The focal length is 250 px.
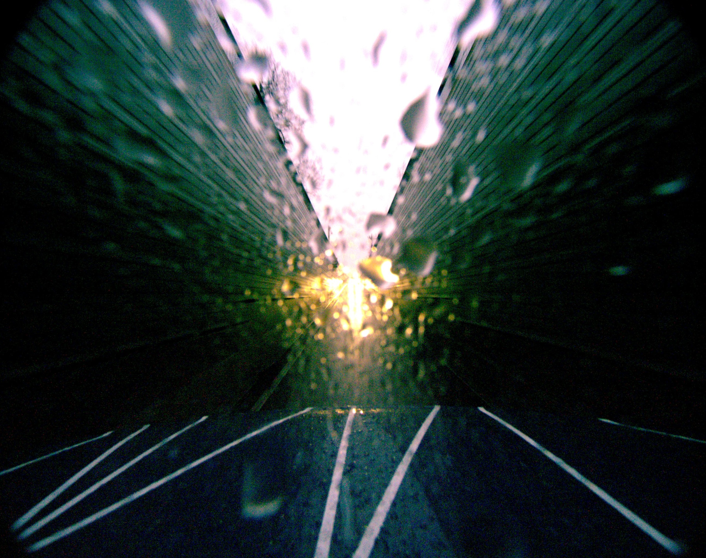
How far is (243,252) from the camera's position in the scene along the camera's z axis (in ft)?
18.8

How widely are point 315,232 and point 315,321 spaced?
27.1 feet

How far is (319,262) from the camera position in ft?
59.3

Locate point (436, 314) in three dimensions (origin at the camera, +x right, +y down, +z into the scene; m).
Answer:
(2.35, 0.93, 7.11)

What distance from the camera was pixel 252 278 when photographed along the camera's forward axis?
6.18 metres

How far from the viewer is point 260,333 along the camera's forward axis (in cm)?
666

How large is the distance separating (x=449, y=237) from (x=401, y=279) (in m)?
6.30

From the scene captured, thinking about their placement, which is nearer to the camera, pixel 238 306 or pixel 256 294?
pixel 238 306

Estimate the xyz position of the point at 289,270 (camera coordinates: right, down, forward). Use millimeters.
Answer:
(-2536, -442, 9742)

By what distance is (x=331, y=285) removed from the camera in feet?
86.1

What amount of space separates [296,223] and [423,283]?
6058 millimetres

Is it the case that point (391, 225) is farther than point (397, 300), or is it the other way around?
point (391, 225)

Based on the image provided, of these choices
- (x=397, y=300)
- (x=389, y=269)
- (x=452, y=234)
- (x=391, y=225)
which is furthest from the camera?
(x=389, y=269)

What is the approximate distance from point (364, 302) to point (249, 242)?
10.8m

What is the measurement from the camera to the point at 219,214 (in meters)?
4.64

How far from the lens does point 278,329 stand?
8.19 m

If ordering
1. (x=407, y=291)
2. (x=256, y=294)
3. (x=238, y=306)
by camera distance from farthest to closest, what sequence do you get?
1. (x=407, y=291)
2. (x=256, y=294)
3. (x=238, y=306)

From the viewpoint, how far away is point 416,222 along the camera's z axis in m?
9.07

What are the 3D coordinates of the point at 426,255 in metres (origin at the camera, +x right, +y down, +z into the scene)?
(2.33, -0.84, 7.95)

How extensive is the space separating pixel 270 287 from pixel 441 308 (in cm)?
502

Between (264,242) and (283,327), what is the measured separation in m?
3.11

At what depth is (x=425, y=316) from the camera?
8146 mm

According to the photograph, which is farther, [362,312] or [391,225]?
[391,225]
